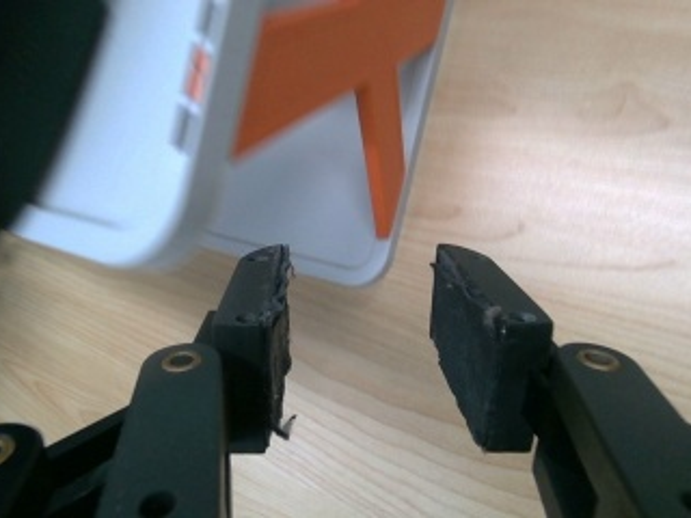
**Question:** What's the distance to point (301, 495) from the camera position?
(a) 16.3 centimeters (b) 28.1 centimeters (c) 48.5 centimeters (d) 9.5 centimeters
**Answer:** (b)

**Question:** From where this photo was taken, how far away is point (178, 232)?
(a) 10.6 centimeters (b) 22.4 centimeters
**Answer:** (a)

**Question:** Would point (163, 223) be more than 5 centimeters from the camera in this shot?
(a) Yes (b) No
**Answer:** (a)

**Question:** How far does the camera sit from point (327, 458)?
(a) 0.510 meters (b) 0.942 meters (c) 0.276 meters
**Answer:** (c)

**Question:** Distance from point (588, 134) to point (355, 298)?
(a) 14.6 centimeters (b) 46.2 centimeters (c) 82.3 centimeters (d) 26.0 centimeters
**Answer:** (a)

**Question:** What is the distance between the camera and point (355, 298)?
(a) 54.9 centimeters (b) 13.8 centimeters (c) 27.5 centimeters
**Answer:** (c)

